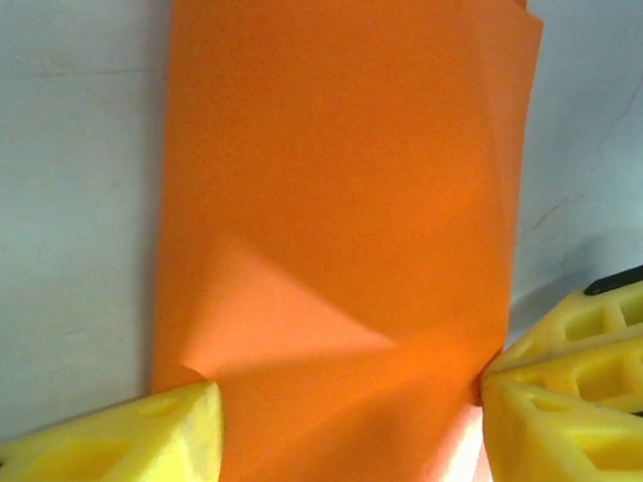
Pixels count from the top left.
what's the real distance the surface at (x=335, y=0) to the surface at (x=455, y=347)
From the surface at (x=335, y=0) to the surface at (x=455, y=347) it is 8.6 centimeters.

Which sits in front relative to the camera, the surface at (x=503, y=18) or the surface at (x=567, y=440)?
Checking the surface at (x=503, y=18) against the surface at (x=567, y=440), the one with less depth is the surface at (x=567, y=440).

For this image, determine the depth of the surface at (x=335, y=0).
Relative to the camera, the surface at (x=335, y=0) sits at a depth of 8.9 centimeters.

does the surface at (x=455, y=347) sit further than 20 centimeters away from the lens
no

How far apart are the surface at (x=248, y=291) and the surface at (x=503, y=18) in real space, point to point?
Going straight from the surface at (x=248, y=291) to the surface at (x=503, y=18) covers 8.5 centimeters.

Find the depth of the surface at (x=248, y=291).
From the viewpoint of this photo, the surface at (x=248, y=291) is 9.5 centimeters away.

